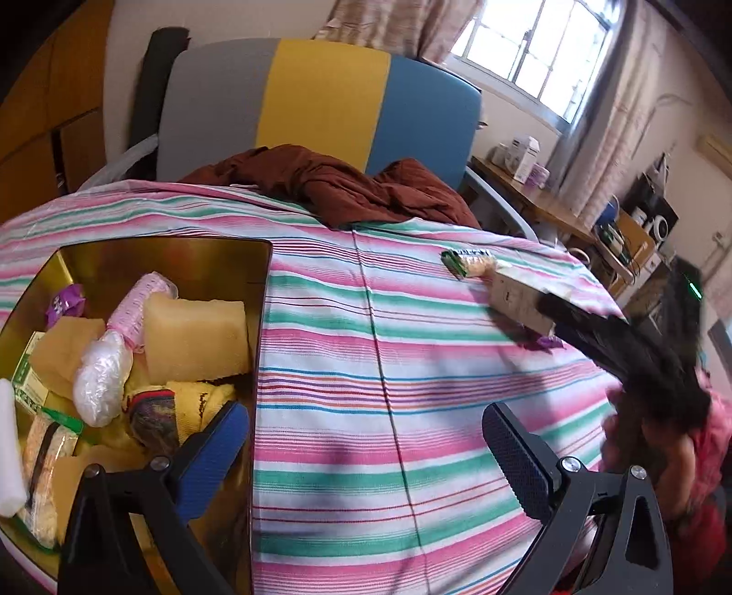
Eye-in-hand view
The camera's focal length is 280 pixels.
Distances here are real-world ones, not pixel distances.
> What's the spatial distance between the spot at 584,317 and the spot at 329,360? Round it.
20 centimetres
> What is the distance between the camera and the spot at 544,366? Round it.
29 centimetres
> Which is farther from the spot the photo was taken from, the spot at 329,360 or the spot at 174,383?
the spot at 329,360
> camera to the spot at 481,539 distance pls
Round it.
14 centimetres
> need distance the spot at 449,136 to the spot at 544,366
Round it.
88 centimetres
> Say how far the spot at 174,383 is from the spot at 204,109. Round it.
94 centimetres
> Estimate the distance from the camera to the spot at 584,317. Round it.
15 centimetres
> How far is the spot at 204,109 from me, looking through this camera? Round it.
60 centimetres
